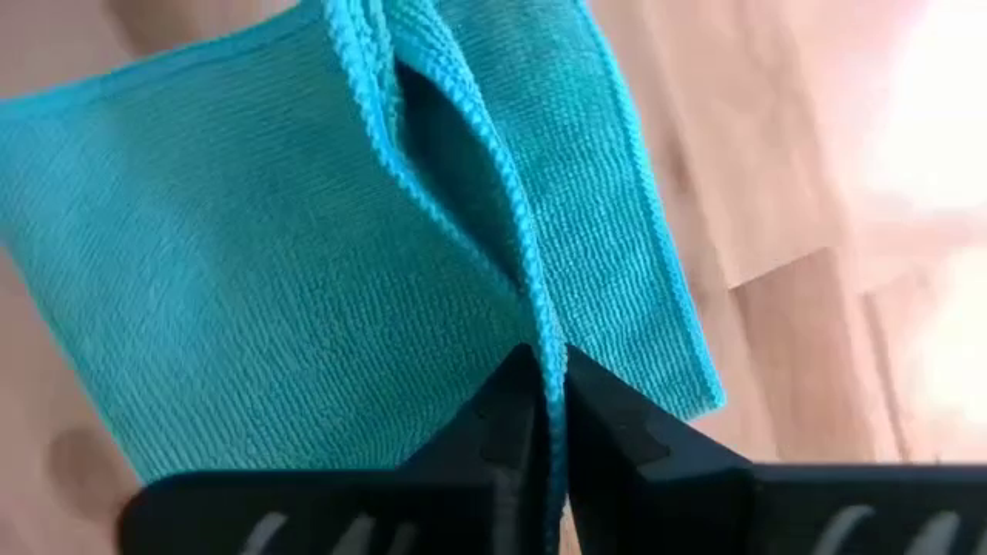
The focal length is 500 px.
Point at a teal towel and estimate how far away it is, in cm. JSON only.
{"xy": [327, 205], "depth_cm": 13.4}
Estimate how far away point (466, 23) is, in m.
0.133
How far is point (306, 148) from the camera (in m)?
0.131
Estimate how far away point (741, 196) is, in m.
0.157
